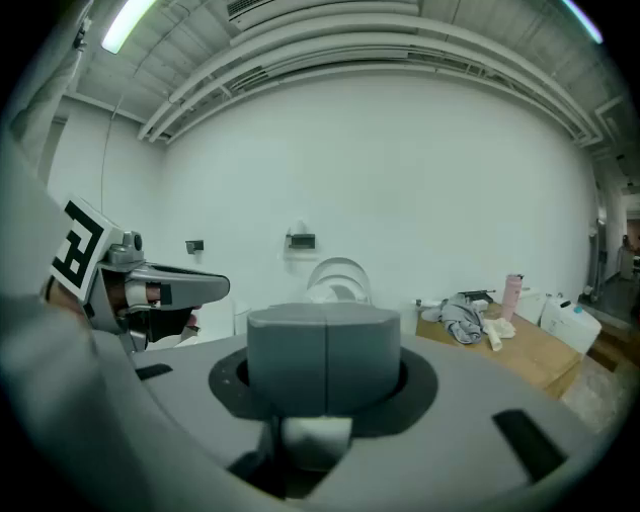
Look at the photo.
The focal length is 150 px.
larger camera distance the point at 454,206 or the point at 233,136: The point at 233,136.
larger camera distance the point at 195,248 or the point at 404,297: The point at 195,248.
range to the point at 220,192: 124 cm.
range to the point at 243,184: 117 cm.
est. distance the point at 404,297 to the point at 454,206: 69 cm.
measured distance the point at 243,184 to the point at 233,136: 61 cm.
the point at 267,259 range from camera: 116 cm.
